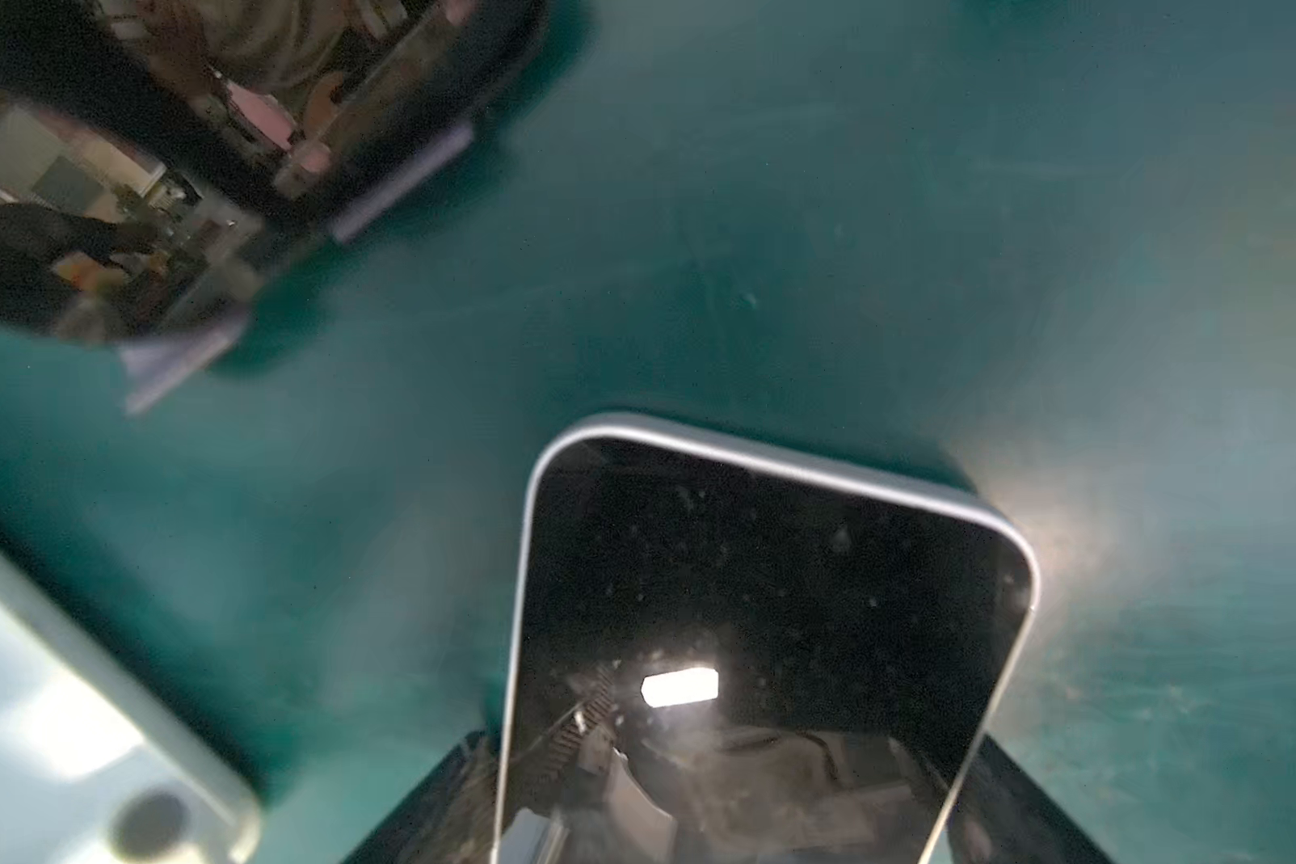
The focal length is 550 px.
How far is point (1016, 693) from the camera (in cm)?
9.0
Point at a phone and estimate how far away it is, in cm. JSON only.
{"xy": [777, 611], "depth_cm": 7.7}
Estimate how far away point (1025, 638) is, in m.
0.087
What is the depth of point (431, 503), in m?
0.083
